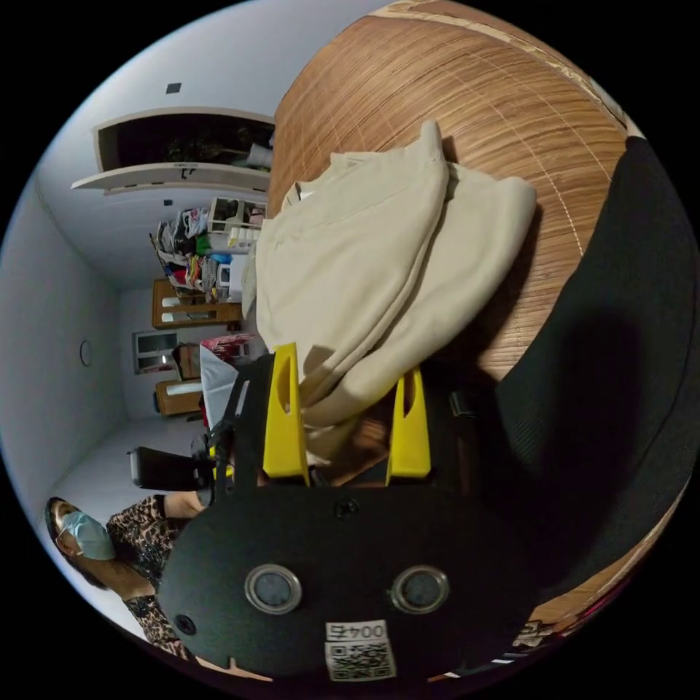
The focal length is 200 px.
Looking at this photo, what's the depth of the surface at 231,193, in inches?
Approx. 63.7 inches.

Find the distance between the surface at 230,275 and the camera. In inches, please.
Approx. 83.0 inches.

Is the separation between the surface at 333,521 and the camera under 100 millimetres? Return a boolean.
True

